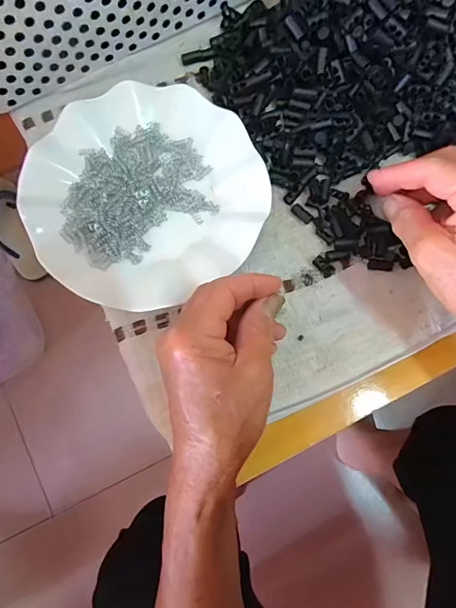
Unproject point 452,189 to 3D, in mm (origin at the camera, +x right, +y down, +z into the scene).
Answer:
(132, -67, 237)

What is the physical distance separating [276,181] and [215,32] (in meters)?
0.15

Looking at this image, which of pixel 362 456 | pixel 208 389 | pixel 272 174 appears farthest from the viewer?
pixel 362 456

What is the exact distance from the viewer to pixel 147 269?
318mm

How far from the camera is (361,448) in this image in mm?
744

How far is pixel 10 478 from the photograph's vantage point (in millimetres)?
775

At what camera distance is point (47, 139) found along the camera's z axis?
12.60 inches

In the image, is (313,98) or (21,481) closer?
(313,98)

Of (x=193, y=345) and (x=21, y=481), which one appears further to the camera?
(x=21, y=481)

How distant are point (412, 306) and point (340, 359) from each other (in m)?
0.07

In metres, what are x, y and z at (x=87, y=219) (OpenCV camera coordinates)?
(-0.111, -0.067, 0.316)

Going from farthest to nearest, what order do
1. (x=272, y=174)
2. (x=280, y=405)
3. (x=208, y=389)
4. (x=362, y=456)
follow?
(x=362, y=456)
(x=272, y=174)
(x=280, y=405)
(x=208, y=389)

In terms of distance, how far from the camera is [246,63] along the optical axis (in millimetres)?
337

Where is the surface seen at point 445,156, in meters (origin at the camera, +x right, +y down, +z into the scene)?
(0.135, -0.092, 0.250)

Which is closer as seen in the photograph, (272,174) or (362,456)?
(272,174)

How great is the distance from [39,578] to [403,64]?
39.40 inches

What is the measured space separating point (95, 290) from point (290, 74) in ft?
0.77

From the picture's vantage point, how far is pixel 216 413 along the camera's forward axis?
22.0cm

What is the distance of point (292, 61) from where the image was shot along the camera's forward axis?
324mm

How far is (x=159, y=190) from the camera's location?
328 mm

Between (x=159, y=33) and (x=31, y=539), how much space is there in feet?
2.86

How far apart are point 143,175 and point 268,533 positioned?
0.70 meters

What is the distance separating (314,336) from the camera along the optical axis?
0.31 metres
